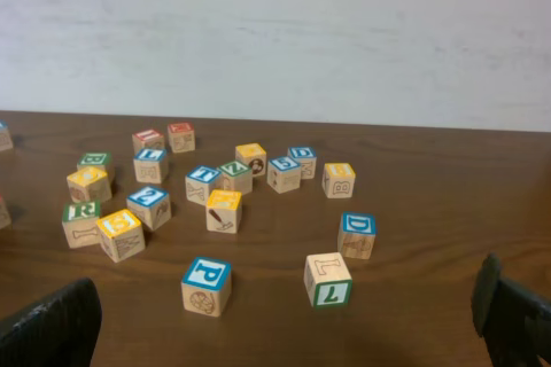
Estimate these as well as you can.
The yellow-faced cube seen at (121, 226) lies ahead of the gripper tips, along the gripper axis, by 20.1 cm.
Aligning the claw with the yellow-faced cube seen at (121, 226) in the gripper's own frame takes 14.2 cm to the left and 10.1 cm down.
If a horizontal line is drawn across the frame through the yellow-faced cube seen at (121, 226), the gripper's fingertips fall below it.
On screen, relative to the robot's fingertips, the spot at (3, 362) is lower.
